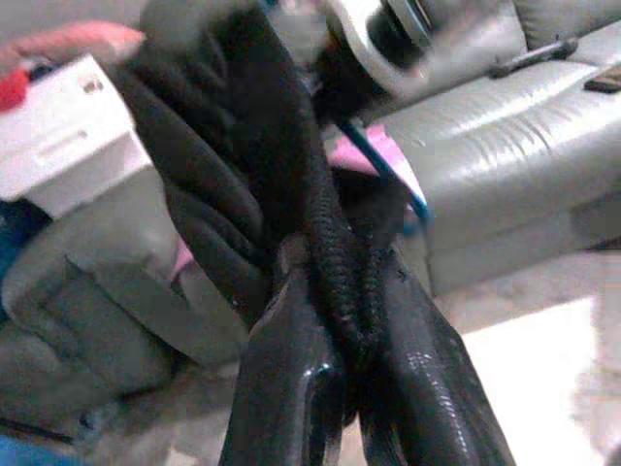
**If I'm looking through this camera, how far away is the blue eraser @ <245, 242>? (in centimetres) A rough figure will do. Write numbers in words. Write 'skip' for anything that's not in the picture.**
skip

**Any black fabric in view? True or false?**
true

